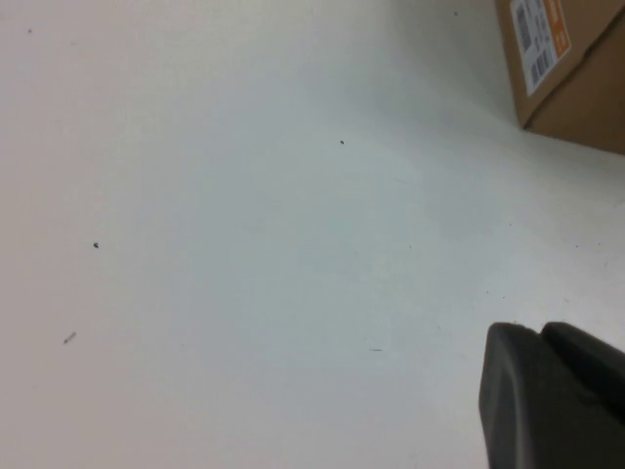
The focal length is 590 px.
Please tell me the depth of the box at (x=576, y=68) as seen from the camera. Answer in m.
Approximately 0.385 m

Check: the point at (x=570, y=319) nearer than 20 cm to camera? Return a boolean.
False

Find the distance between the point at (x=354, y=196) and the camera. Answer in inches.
Approximately 14.5 in

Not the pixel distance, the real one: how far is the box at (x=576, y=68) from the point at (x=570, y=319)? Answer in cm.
Approximately 16.1 cm

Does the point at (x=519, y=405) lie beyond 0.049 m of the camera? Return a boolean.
True

